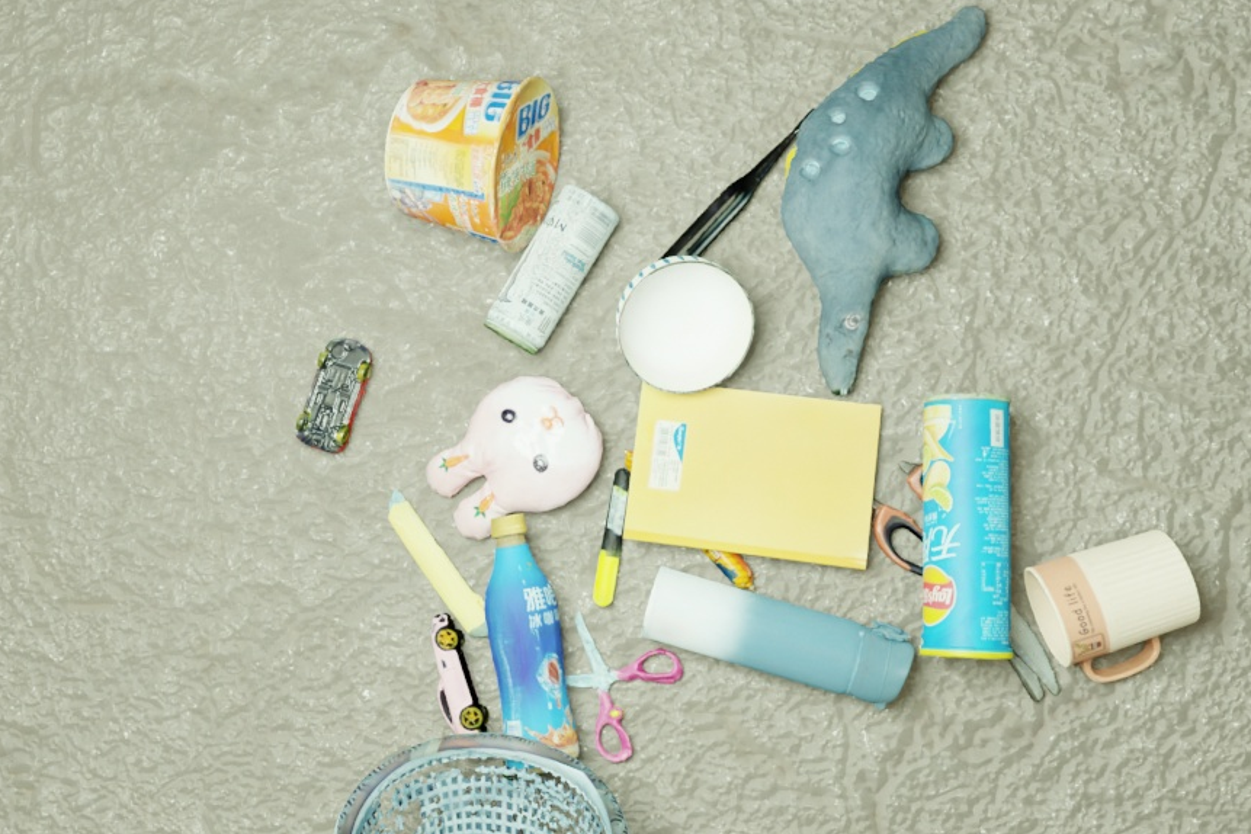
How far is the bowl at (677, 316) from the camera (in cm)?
114.7
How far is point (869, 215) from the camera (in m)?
1.09
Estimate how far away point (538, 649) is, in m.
1.11
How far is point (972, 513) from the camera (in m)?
1.04
